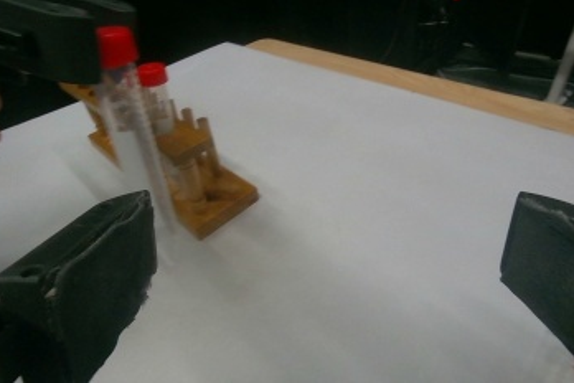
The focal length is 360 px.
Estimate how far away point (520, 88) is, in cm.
168.3
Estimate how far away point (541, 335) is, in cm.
21.0
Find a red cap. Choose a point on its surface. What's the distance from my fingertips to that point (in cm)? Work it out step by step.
Where the fingertips would meet: pixel (319, 205), depth ≈ 11.2 cm
Red cap: pixel (116, 38), depth ≈ 12.7 cm
Ahead = object depth - fingertip depth = 12.7 - 11.2 = 1.5 cm
Right of the fingertips ≈ -7.1 cm
Down from the fingertips ≈ -5.8 cm
Total distance = sqrt(ahead^2 + right^2 + down^2) = sqrt(1.5^2 + (-7.1)^2 + (-5.8)^2) = 9.3 cm
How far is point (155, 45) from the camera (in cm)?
118.8
